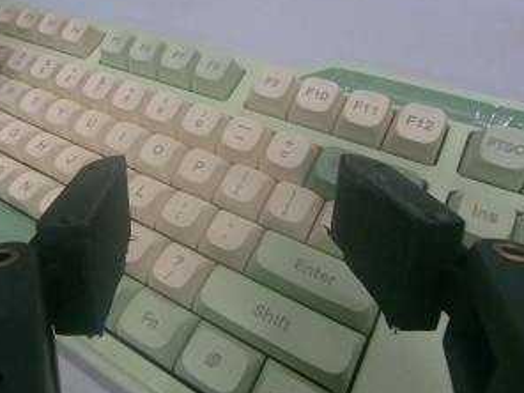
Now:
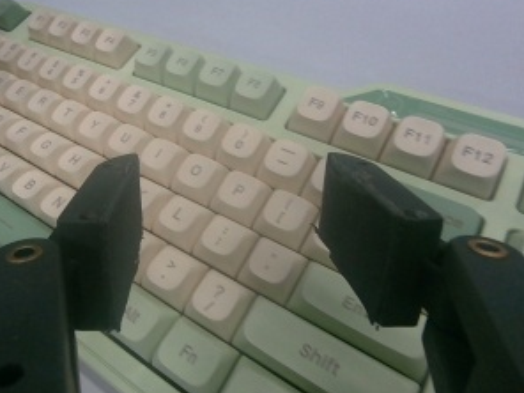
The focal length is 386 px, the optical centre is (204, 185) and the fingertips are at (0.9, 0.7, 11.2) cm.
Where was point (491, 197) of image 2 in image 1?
[434, 162]
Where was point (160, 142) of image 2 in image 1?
[123, 125]
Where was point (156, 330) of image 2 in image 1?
[119, 299]
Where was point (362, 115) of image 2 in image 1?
[314, 91]
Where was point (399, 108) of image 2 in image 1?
[351, 84]
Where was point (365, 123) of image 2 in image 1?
[317, 98]
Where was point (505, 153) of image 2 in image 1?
[446, 120]
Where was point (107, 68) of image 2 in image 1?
[73, 57]
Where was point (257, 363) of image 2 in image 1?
[214, 325]
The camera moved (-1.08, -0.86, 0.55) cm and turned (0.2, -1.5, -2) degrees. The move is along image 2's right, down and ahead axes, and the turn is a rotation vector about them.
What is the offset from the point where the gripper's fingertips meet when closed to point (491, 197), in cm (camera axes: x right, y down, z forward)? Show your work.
Match in image 1: (434, 162)
Lens distortion: small
Corrected for the turn = (434, 162) rotated by (-0.2, 1.5, 2) degrees = (449, 171)
Shift in x = 449 - 491 = -42 px
Pixels from centre = 449 - 204 = 245 px
Depth = (focal length × move right - pixels from centre × move ahead) / shift = (386 × (-1.08) - 245 × 0.55) / (-42) = (-416.88 - 134.75) / (-42) = -551.63 / (-42) = 13.1 cm
Right of the camera = (x - centre x) × depth / focal length = (491 - 204) × 13.1 / 386 = 9.7 cm
Down from the camera = (y - centre y) × depth / focal length = (197 - 185) × 13.1 / 386 = 0.4 cm
Offset = (right, down, depth) - fingertips = (9.7, 0.4, 13.1) - (0.9, 0.7, 11.2) = (8.8, -0.3, 1.9) cm
Would closing now pinch that exact spot? no
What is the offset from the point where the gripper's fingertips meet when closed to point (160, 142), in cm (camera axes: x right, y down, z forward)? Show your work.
Match in image 1: (123, 125)
Lens distortion: small
Corrected for the turn = (123, 125) rotated by (-0.2, 1.5, 2) degrees = (136, 124)
Shift in x = 136 - 160 = -24 px
Pixels from centre = 136 - 204 = -68 px
Depth = (focal length × move right - pixels from centre × move ahead) / shift = (386 × (-1.08) - (-68) × 0.55) / (-24) = (-416.88 - (-37.4)) / (-24) = -379.48 / (-24) = 15.8 cm
Right of the camera = (x - centre x) × depth / focal length = (160 - 204) × 15.8 / 386 = -1.8 cm
Down from the camera = (y - centre y) × depth / focal length = (142 - 185) × 15.8 / 386 = -1.8 cm
Offset = (right, down, depth) - fingertips = (-1.8, -1.8, 15.8) - (0.9, 0.7, 11.2) = (-2.7, -2.5, 4.6) cm
Would closing now pinch that exact spot? no
